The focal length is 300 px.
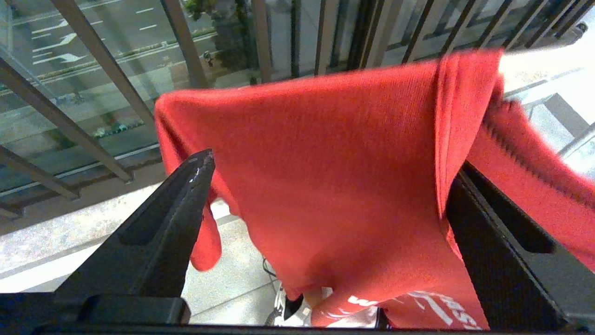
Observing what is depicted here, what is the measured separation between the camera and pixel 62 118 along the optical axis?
21.64 inches

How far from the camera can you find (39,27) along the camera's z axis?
426 mm

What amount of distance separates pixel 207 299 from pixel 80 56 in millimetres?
766

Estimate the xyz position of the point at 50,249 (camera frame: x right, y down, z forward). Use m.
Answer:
(-0.620, 0.196, 0.746)

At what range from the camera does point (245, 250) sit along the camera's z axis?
40.55 inches

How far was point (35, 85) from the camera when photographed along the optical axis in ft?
1.633

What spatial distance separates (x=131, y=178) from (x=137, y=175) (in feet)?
0.060

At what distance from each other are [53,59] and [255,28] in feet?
1.092

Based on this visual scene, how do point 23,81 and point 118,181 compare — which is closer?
point 23,81

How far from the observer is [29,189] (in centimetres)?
71.7

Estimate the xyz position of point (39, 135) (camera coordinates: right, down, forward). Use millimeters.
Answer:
(-511, -70, 590)

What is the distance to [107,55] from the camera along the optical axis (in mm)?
479

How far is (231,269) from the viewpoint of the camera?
3.290ft

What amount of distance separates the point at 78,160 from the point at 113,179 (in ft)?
0.286

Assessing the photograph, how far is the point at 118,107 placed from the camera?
0.611 m

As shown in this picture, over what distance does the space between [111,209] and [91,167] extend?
0.395ft

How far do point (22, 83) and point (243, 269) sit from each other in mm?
752

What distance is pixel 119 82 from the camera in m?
0.529

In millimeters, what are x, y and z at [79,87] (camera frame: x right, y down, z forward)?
(-392, -149, 535)

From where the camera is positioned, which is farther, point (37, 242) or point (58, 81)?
point (37, 242)

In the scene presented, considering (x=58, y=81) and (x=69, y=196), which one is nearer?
(x=58, y=81)
